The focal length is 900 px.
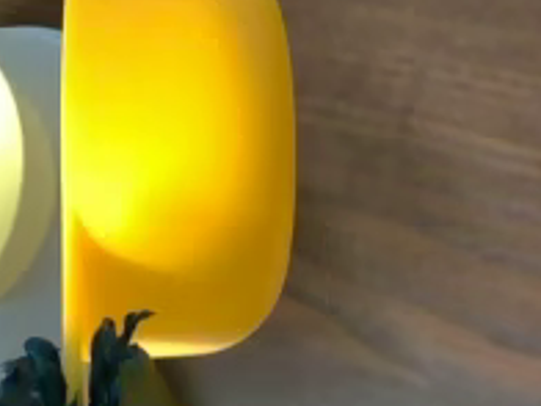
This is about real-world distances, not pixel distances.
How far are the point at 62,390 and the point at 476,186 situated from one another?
0.861ft

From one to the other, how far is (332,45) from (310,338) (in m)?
0.109

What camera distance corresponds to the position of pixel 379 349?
33.5 centimetres

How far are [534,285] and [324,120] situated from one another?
0.089 metres

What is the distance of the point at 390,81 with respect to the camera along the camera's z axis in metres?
0.345

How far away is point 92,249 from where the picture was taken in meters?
0.101

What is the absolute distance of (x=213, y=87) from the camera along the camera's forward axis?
0.105 metres

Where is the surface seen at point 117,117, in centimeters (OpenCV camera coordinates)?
(-1.7, -1.0, 10.1)

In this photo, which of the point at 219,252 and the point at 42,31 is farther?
the point at 42,31

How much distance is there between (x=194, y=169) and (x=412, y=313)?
241mm

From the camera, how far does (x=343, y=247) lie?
343 millimetres

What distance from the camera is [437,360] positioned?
1.086ft

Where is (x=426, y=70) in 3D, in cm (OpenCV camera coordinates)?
(5.4, -4.9, 34.3)

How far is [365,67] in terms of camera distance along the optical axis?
0.348 meters

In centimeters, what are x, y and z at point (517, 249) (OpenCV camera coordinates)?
(7.9, 1.4, 32.9)

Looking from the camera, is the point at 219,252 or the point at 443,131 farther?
the point at 443,131

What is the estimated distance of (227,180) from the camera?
0.105 metres

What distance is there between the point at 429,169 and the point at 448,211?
0.052ft

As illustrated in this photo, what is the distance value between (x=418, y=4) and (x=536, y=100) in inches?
2.09

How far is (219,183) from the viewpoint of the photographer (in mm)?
104
